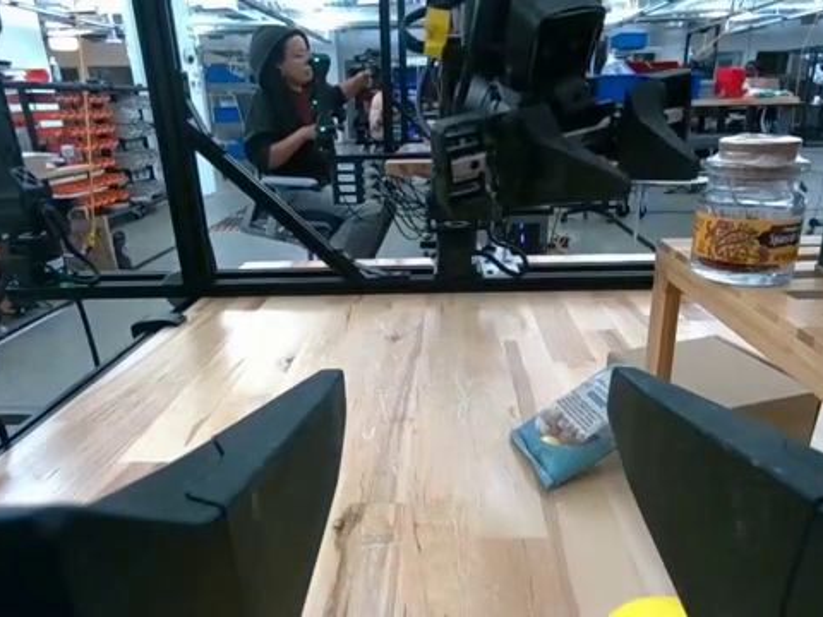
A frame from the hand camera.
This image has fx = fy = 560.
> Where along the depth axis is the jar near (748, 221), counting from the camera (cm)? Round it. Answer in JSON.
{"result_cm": 23}
